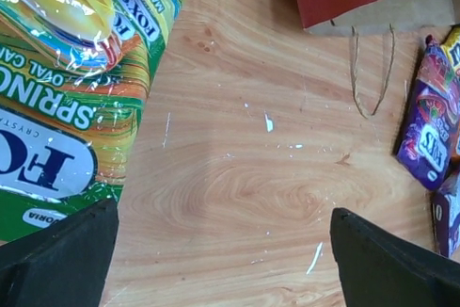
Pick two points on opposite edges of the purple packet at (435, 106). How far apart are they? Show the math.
True size ≈ 15.6 cm
Edge pixels: (418, 179), (447, 58)
Apparent size = sqrt((447 - 418)^2 + (179 - 58)^2) = 124 px
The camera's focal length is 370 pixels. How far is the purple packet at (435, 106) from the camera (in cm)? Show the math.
Distance = focal length * true size / apparent size = 370 * 15.6 / 124 = 46.5 cm
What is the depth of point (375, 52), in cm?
39.4
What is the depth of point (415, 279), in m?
0.081
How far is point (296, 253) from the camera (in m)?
0.322
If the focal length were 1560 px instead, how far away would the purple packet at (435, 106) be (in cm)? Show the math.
Distance = focal length * true size / apparent size = 1560 * 15.6 / 124 = 196.3 cm
